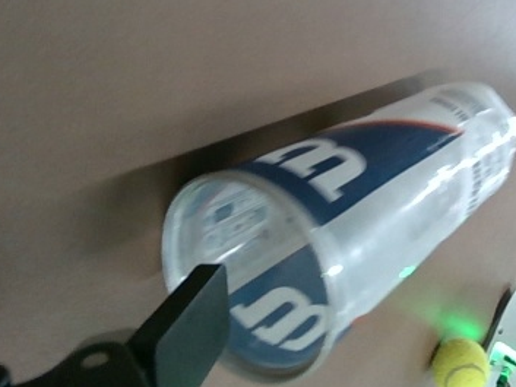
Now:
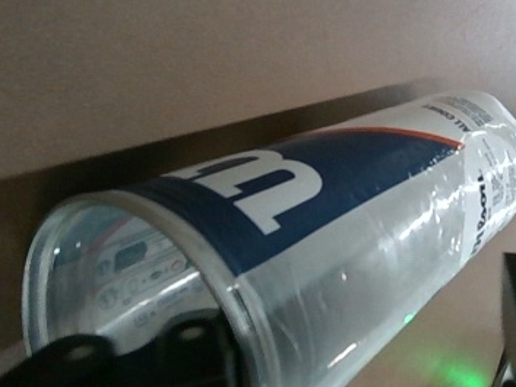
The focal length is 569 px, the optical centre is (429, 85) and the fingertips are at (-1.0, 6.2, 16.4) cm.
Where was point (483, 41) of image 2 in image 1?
[479, 33]
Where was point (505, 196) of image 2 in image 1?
[495, 169]
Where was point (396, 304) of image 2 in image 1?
[411, 253]
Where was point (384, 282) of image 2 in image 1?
[405, 235]
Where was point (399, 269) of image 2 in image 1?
[415, 226]
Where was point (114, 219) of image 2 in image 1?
[219, 188]
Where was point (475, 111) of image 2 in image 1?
[472, 102]
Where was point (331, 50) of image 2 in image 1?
[359, 55]
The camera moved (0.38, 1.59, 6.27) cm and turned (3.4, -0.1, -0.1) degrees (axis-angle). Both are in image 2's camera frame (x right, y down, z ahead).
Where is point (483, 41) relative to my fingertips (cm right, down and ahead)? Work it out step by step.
Match in image 1: (479, 33)
Lens distortion: small
Corrected for the turn = (479, 33) rotated by (-3.4, 0.1, 0.1) degrees = (480, 67)
Shift in y = 67 − 41 = 26 px
Pixels from centre = 67 − 85 = -18 px
Depth = (focal length × move down − pixels from centre × move ahead) ÷ shift = (569 × 1.59 − (-18) × 6.27) ÷ 26 = (904.71 − (-112.86)) ÷ 26 = 1017.57 ÷ 26 = 39.1 cm
Right of the camera = (x − centre x) × depth ÷ focal length = (483 − 429) × 39.1 ÷ 569 = 3.7 cm
Down from the camera = (y − centre y) × depth ÷ focal length = (41 − 85) × 39.1 ÷ 569 = -3.0 cm
Offset = (right, down, depth) − fingertips = (3.7, -3.0, 39.1) − (-1.0, 6.2, 16.4) = (4.7, -9.2, 22.7) cm
Would closing now pinch that exact spot? no
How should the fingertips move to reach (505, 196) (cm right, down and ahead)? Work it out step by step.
Match in image 1: (495, 169)
Lens distortion: small
Corrected for the turn = (495, 169) rotated by (-3.4, 0.1, 0.1) degrees = (497, 204)
Shift in x = 497 − 505 = -8 px, too small to triangulate
Estimated depth ≈ 23.7 cm
Right of the camera = (x − centre x) × depth ÷ focal length = (505 − 429) × 23.7 ÷ 569 = 3.2 cm
Down from the camera = (y − centre y) × depth ÷ focal length = (196 − 85) × 23.7 ÷ 569 = 4.6 cm
Offset = (right, down, depth) − fingertips = (3.2, 4.6, 23.7) − (-1.0, 6.2, 16.4) = (4.2, -1.6, 7.3) cm
Would closing now pinch that exact spot? no
